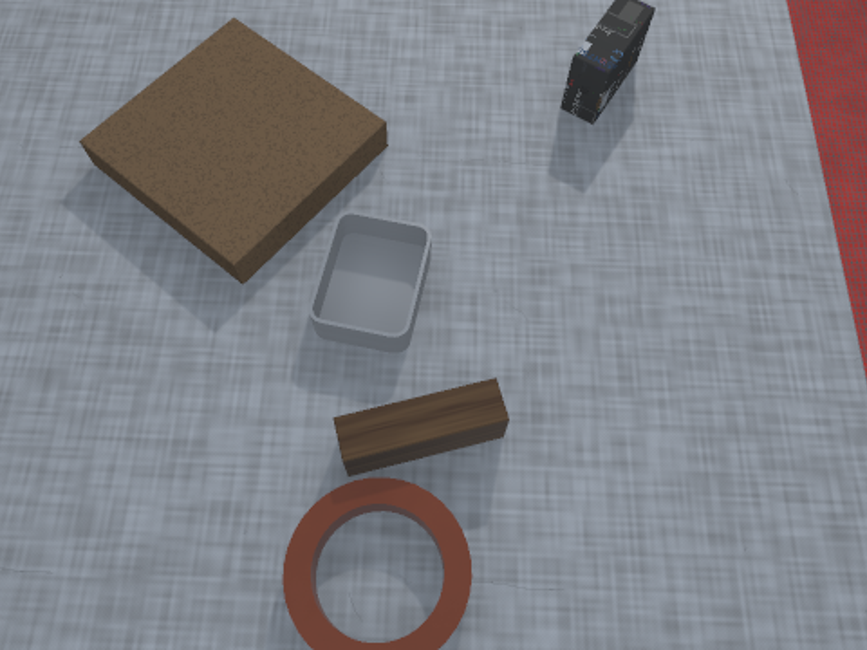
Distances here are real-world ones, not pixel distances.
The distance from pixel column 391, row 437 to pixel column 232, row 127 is 10.3 inches.
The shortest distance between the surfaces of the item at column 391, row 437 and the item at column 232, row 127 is 5.1 inches.
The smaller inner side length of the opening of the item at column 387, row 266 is 2.4 inches.
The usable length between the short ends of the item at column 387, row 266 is 3.2 inches.
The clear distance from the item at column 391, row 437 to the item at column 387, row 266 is 1.8 inches.
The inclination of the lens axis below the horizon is 66 deg.
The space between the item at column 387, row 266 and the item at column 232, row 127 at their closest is 1.0 inches.
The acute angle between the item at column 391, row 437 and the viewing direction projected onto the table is 74 deg.
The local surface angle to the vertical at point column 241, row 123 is 90 deg.
